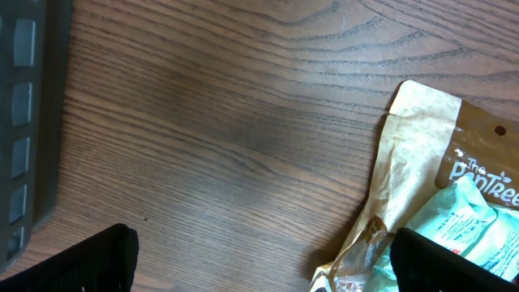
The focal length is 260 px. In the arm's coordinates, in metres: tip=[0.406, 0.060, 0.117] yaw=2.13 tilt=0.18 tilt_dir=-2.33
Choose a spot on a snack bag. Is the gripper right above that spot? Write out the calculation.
Snack bag: pixel (448, 142)
Spot straight below the gripper: (266, 146)
Error right in the picture ≈ 0.131 m
Error up in the picture ≈ 0.011 m
Picture right, in the arm's axes = (cos(yaw), sin(yaw)) = (cos(2.13), sin(2.13)) = (-0.531, 0.848)
Picture up, in the arm's axes = (-sin(yaw), cos(yaw)) = (-0.848, -0.531)
Move = error right × picture right + error up × picture up = 0.131 × (-0.531, 0.848) + 0.011 × (-0.848, -0.531) = (-0.079, 0.105) m
Goal = tip + move = (0.406, 0.060) + (-0.079, 0.105) = (0.327, 0.165) m
Distance to move = √((-0.079)² + 0.105²) = 0.131 m
Lined up (within 0.02 m)? 0.131 ≥ 0.02, so no
